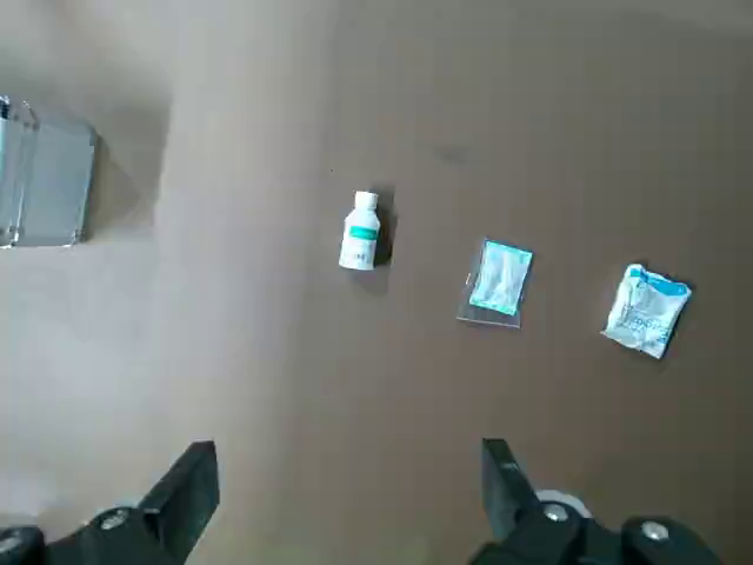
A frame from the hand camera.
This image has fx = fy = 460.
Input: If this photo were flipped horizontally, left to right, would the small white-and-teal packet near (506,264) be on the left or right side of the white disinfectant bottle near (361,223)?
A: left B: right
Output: A
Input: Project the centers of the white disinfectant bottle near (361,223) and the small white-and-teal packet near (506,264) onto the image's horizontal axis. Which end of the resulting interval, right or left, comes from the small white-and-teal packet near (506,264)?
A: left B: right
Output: B
